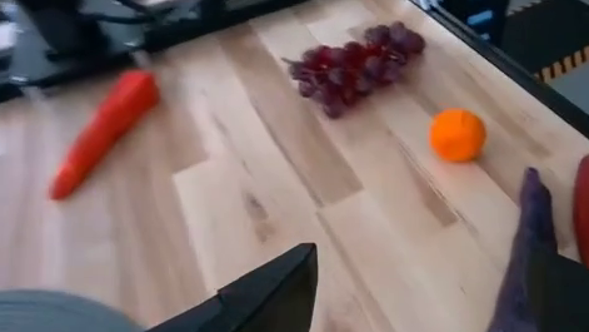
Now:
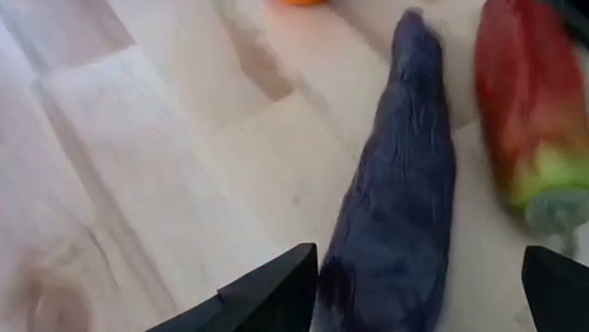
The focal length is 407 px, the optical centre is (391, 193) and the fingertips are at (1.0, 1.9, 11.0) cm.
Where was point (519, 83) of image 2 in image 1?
out of view
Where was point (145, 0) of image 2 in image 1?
[366, 158]
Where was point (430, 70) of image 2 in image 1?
[545, 217]
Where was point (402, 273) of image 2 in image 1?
out of view
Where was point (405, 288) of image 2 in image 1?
out of view
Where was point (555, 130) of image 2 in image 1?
out of view
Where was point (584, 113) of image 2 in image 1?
out of view
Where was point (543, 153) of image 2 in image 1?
out of view
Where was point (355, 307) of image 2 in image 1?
out of view
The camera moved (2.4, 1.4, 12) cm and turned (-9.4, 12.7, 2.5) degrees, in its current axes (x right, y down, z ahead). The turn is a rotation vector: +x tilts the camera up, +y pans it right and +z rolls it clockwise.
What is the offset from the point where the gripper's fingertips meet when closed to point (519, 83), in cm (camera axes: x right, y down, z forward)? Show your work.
Same point in image 1: out of view, so can't triangulate
Depth: about 15.5 cm
Right of the camera = (x - centre x) * depth / focal length = (519 - 391) * 15.5 / 407 = 4.9 cm
Down from the camera = (y - centre y) * depth / focal length = (83 - 193) * 15.5 / 407 = -4.2 cm
From the fingertips = (right, down, depth) - fingertips = (4.9, -4.2, 15.5) - (1.0, 1.9, 11.0) = (3.9, -6.1, 4.5) cm
Would closing now pinch that exact spot? no
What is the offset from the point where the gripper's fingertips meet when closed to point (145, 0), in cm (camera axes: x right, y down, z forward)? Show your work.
Same point in image 1: (366, 158)
Lens distortion: small
Without the rotation = (366, 158) rotated by (9.4, -12.7, -2.5) degrees = (267, 89)
Shift in x = 267 - 145 = 122 px
Pixels from centre = 267 - 391 = -124 px
Depth = (focal length * move right - pixels from centre * move ahead) / shift = (407 * 2.4 - (-124) * 12) / 122 = (976.8 - (-1488)) / 122 = 2464.8 / 122 = 20.2 cm
Right of the camera: about -12.4 cm
Down from the camera: about -9.7 cm
From the fingertips = (right, down, depth) - fingertips = (-12.4, -9.7, 20.2) - (1.0, 1.9, 11.0) = (-13.4, -11.6, 9.2) cm
Would closing now pinch that exact spot? no
